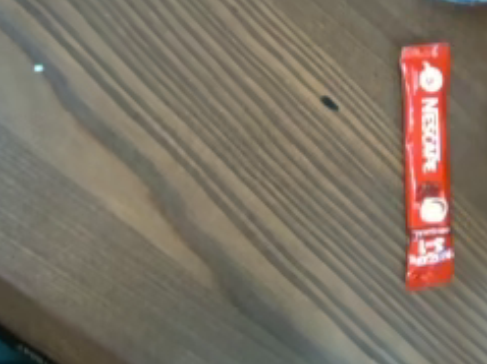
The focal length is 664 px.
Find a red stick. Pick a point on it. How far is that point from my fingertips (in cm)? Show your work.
Where the fingertips would meet: at (302, 322), depth ~ 9.5 cm
Red stick: at (429, 167), depth ~ 41.6 cm
Forward = object depth - fingertip depth = 41.6 - 9.5 = 32.1 cm
Right of the fingertips ~ 7.6 cm
Down from the fingertips ~ 1.6 cm
Total distance = sqrt(forward**2 + right**2 + down**2) = sqrt(32.1**2 + 7.6**2 + 1.6**2) = 33.0 cm
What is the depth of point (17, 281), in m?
0.359
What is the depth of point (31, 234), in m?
0.361
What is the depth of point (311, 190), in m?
0.405
